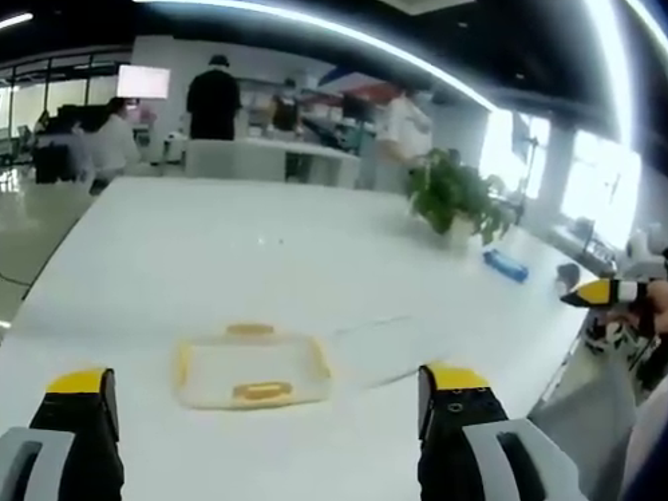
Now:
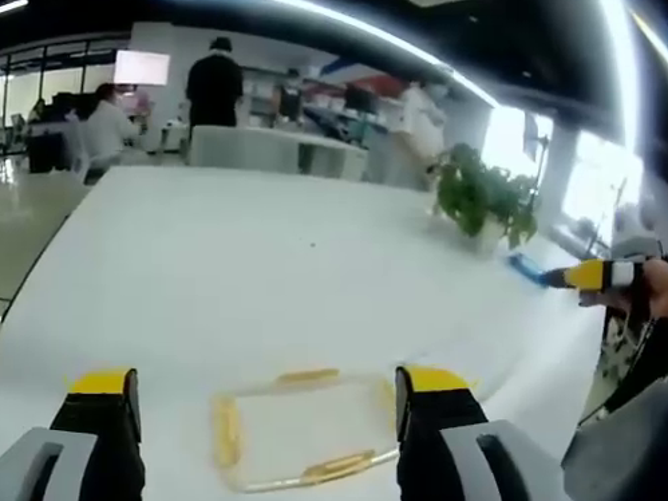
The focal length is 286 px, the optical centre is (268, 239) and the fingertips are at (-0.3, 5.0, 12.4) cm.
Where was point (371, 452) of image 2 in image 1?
[289, 385]
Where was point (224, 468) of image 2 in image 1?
[176, 388]
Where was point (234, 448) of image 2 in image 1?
[184, 374]
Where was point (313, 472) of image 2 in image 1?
[241, 393]
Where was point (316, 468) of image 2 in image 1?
[242, 389]
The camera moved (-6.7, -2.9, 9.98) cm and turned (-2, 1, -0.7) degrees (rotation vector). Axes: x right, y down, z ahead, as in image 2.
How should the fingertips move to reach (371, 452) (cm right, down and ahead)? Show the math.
In image 1: (289, 385)
Lens distortion: too large to triangulate
Depth ≈ 16.8 cm
Right of the camera ≈ 8.2 cm
Down from the camera ≈ 16.9 cm
Offset = (right, down, depth) − fingertips = (8.2, 16.9, 16.8) − (-0.3, 5.0, 12.4) = (8.5, 11.9, 4.4) cm
Between the fingers? no
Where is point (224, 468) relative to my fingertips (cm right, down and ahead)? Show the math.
In image 1: (176, 388)
Lens distortion: too large to triangulate
Depth ≈ 16.9 cm
Right of the camera ≈ -3.5 cm
Down from the camera ≈ 18.0 cm
Offset = (right, down, depth) − fingertips = (-3.5, 18.0, 16.9) − (-0.3, 5.0, 12.4) = (-3.2, 13.0, 4.5) cm
Between the fingers? no
